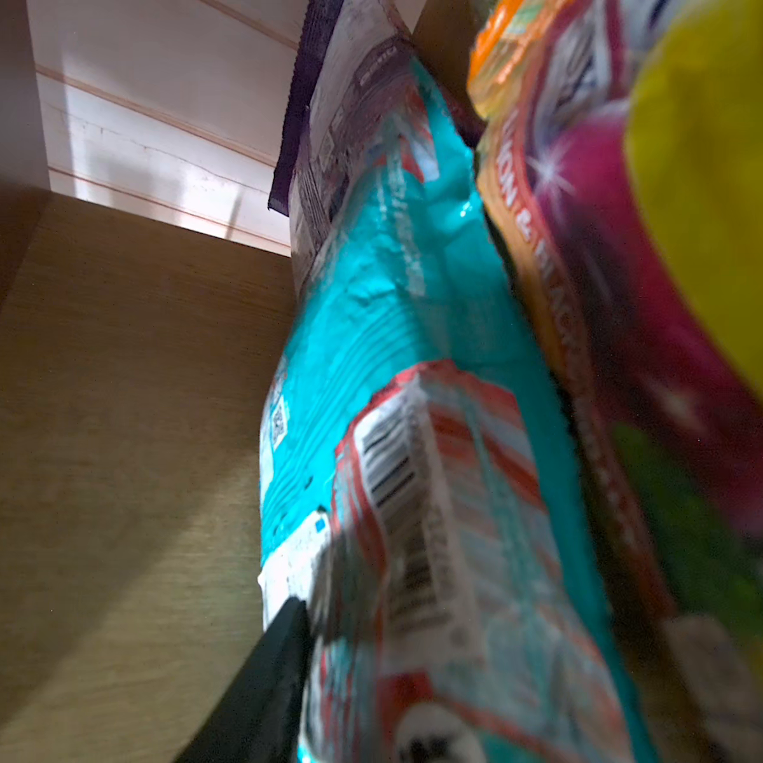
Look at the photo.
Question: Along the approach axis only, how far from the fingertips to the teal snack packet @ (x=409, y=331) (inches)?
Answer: 0.3 in forward.

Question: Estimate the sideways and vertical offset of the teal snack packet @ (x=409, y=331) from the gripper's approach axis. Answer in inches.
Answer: In the gripper's own frame, pointing the fingers straight at the teal snack packet @ (x=409, y=331) calls for a shift of 0.1 in to the right and 2.4 in up.

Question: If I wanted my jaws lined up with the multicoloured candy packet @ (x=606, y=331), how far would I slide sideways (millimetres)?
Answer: For the multicoloured candy packet @ (x=606, y=331): 27 mm to the right.

